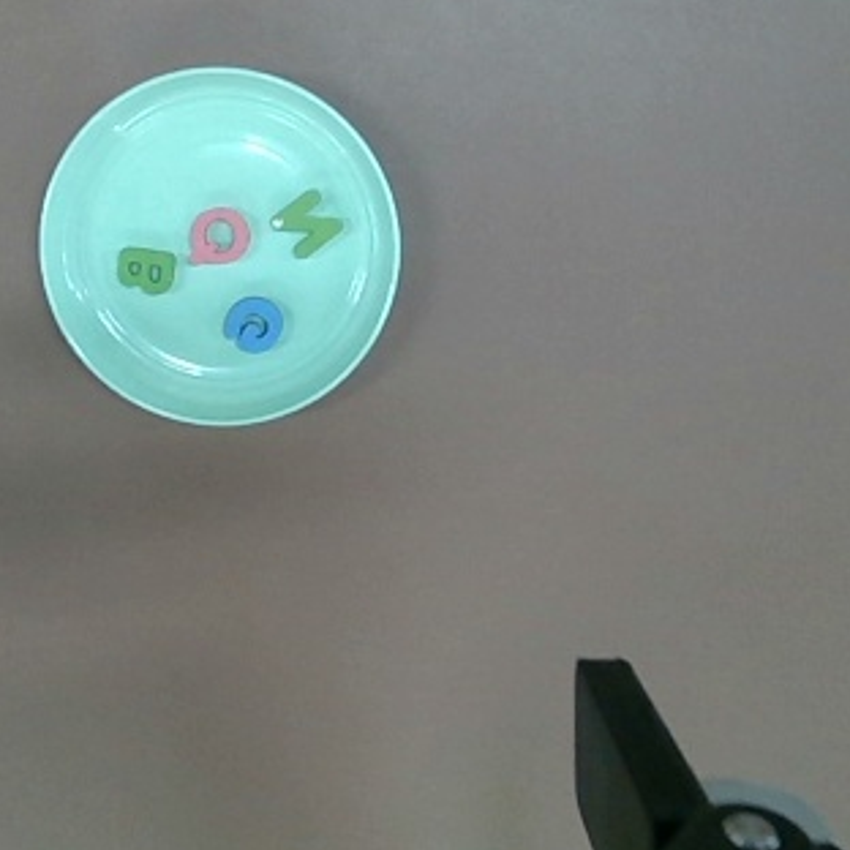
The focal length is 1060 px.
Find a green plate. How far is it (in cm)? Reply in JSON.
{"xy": [222, 222], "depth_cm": 59.9}
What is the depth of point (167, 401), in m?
0.599
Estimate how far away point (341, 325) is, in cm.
60.4
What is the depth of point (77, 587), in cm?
63.6
